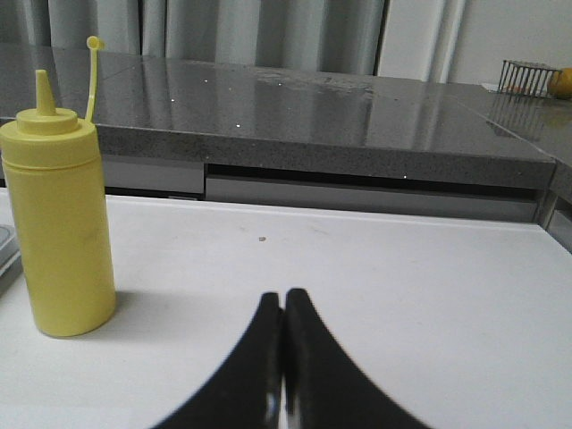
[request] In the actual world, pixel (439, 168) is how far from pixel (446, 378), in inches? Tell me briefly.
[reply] The distance from pixel (439, 168) to pixel (446, 378) is 11.8 inches.
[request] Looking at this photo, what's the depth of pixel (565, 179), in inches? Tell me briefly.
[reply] Pixel (565, 179) appears at a camera distance of 22.1 inches.
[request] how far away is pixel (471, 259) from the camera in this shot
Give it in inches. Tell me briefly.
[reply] Pixel (471, 259) lies at roughly 20.2 inches from the camera.
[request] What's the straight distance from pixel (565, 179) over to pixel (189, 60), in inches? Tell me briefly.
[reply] The distance separating pixel (565, 179) and pixel (189, 60) is roughly 33.4 inches.
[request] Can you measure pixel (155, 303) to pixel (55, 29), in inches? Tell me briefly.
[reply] The real-world distance between pixel (155, 303) and pixel (55, 29) is approximately 37.7 inches.
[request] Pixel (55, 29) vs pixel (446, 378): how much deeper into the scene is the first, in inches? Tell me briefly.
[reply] How much farther pixel (55, 29) is than pixel (446, 378) from the camera: 28.9 inches.
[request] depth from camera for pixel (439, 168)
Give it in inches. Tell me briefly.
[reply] Relative to the camera, pixel (439, 168) sits at a depth of 22.5 inches.
